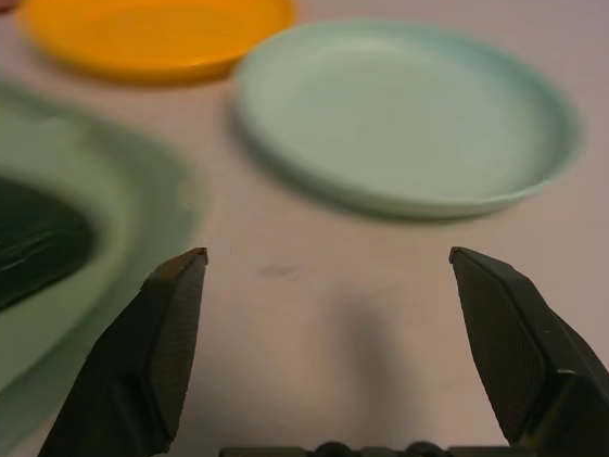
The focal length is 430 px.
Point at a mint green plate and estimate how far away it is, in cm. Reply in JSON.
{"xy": [397, 118], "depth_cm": 25.9}
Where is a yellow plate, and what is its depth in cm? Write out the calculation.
Position in the image: (124, 28)
Edge pixels: (27, 29), (280, 29)
Apparent size = 280 - 27 = 253 px
Actual size: about 16.8 cm
Distance = focal length * actual size / apparent size = 430 * 16.8 / 253 = 28.6 cm
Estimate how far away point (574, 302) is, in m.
0.187
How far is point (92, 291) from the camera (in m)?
0.170
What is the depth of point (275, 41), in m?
0.267
